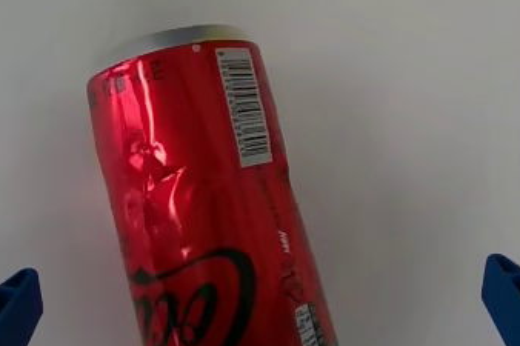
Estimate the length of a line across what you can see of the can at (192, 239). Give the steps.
Physical size ≈ 4.8 cm
Edge pixels: (122, 257), (298, 213)
Size in the image = √((298 - 122)² + (257 - 213)²) = 181 px
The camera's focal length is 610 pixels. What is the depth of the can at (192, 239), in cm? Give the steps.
Distance from the camera = focal length · physical size / size in the image = 610 · 4.8 / 181 = 16.2 cm
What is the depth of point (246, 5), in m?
0.22
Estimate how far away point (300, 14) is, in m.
0.22
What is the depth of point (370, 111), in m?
0.22
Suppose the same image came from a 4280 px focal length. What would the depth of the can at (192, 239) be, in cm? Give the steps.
Distance from the camera = focal length · physical size / size in the image = 4280 · 4.8 / 181 = 113.5 cm
